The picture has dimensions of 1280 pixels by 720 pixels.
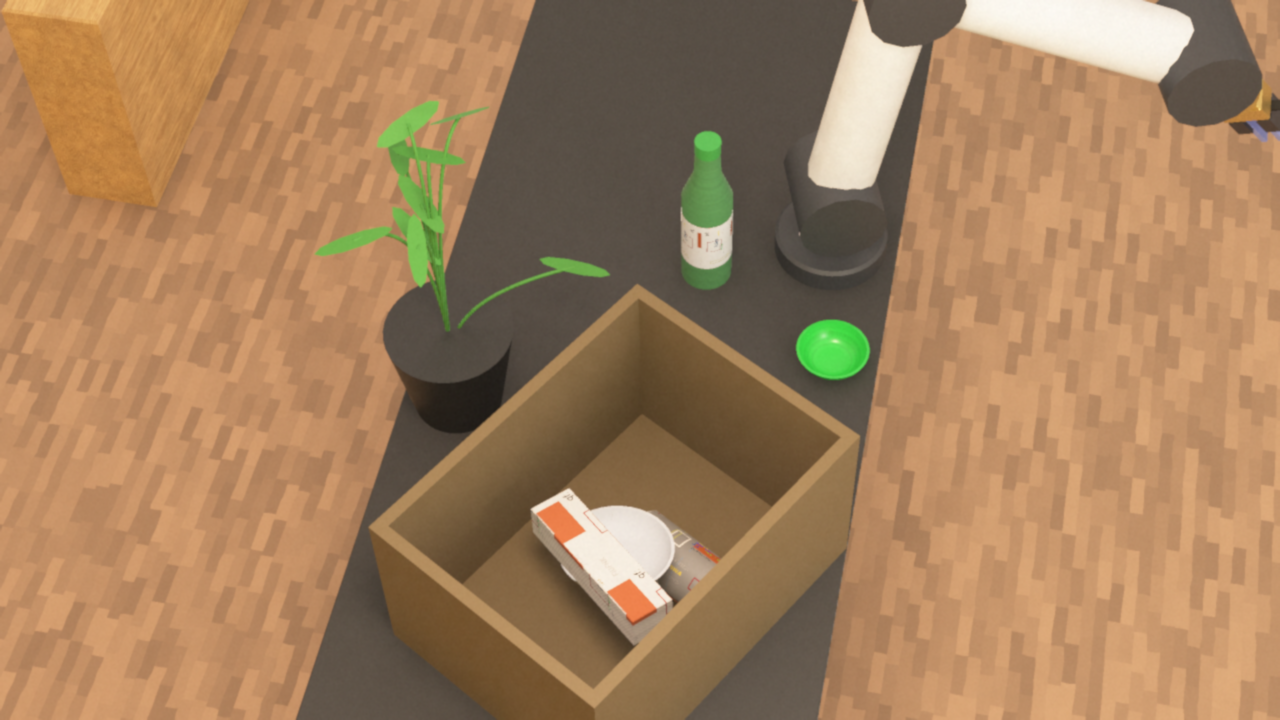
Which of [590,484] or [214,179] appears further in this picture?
[214,179]

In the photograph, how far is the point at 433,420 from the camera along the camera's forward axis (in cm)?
233.5

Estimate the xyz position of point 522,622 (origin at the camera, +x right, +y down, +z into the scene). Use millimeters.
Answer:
(-126, 281, 2205)

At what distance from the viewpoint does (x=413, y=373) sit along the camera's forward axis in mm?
2243

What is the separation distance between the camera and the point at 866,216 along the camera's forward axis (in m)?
2.374

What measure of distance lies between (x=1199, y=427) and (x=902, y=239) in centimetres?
56.8

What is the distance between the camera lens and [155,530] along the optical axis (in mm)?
3073

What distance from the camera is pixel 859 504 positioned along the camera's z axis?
3077 mm

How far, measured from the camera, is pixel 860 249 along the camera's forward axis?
2422mm

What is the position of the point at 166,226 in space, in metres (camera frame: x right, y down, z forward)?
(-0.787, -0.222, 3.420)

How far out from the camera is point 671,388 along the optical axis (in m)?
2.268

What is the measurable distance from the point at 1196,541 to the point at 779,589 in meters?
1.109

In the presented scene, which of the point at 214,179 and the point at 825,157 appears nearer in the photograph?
the point at 825,157

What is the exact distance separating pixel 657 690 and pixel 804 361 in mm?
517

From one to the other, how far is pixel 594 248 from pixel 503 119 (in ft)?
0.805

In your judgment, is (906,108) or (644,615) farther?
(906,108)

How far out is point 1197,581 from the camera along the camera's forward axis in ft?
9.807
